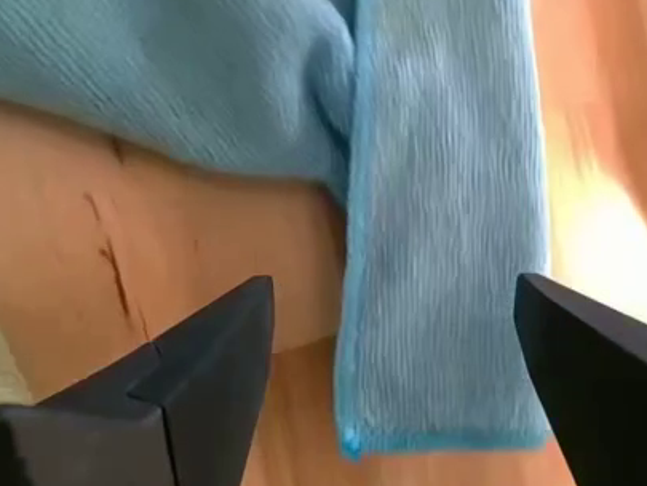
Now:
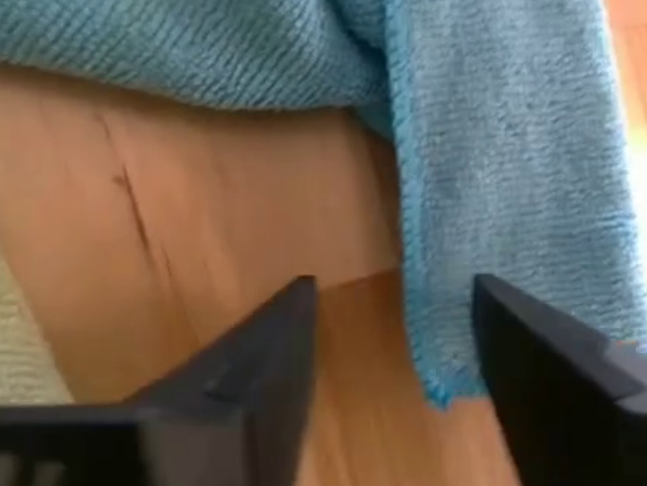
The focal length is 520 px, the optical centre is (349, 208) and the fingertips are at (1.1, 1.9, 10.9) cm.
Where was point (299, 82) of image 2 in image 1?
[275, 157]
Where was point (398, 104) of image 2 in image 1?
[354, 190]
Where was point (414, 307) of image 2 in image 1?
[343, 369]
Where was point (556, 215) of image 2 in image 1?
[476, 304]
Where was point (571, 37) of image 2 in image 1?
[509, 151]
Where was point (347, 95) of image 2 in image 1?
[315, 174]
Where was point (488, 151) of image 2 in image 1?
[425, 241]
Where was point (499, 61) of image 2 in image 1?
[445, 164]
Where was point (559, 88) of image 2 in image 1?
[493, 195]
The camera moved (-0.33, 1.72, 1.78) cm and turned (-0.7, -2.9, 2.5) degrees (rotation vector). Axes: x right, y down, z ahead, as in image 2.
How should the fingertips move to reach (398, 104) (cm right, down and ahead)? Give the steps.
Match in image 1: (354, 190)
Lens distortion: small
Without the rotation = (354, 190) rotated by (0.7, 2.9, -2.5) degrees = (379, 183)
Disparity in y = 183 - 104 = 79 px
Pixels from centre = 183 - 208 = -25 px
Depth = (focal length * move down - pixels from centre * move ahead) / disparity = (520 * 1.72 - (-25) * 1.78) / 79 = (894.4 - (-44.5)) / 79 = 938.9 / 79 = 11.9 cm
Right of the camera = (x - centre x) * depth / focal length = (398 - 349) * 11.9 / 520 = 1.1 cm
Down from the camera = (y - centre y) * depth / focal length = (104 - 208) * 11.9 / 520 = -2.4 cm
Offset = (right, down, depth) - fingertips = (1.1, -2.4, 11.9) - (1.1, 1.9, 10.9) = (0.0, -4.3, 1.0) cm
Between the fingers? no
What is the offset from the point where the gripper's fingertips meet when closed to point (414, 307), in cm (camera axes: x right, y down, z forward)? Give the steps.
Match in image 1: (343, 369)
Lens distortion: small
Without the rotation = (343, 369) rotated by (0.7, 2.9, -2.5) degrees = (376, 362)
Disparity in y = 362 - 307 = 55 px
Pixels from centre = 362 - 208 = 154 px
Depth = (focal length * move down - pixels from centre * move ahead) / disparity = (520 * 1.72 - 154 * 1.78) / 55 = (894.4 - 274.12) / 55 = 620.28 / 55 = 11.3 cm
Right of the camera = (x - centre x) * depth / focal length = (414 - 349) * 11.3 / 520 = 1.4 cm
Down from the camera = (y - centre y) * depth / focal length = (307 - 208) * 11.3 / 520 = 2.2 cm
Offset = (right, down, depth) - fingertips = (1.4, 2.2, 11.3) - (1.1, 1.9, 10.9) = (0.3, 0.3, 0.4) cm
Between the fingers? yes
